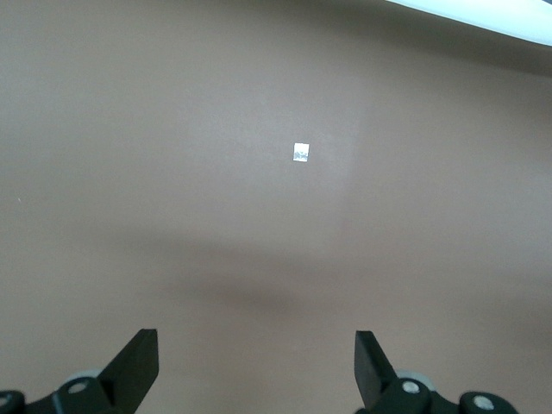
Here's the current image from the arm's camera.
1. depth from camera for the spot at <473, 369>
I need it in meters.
0.627 m
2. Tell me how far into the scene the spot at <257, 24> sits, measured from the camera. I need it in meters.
0.543 m
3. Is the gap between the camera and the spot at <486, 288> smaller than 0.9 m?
Yes
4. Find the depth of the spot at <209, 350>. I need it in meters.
0.590 m
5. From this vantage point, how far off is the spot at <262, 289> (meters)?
0.586 m
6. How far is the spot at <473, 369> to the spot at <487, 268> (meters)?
0.195 m
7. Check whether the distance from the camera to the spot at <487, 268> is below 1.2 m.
Yes
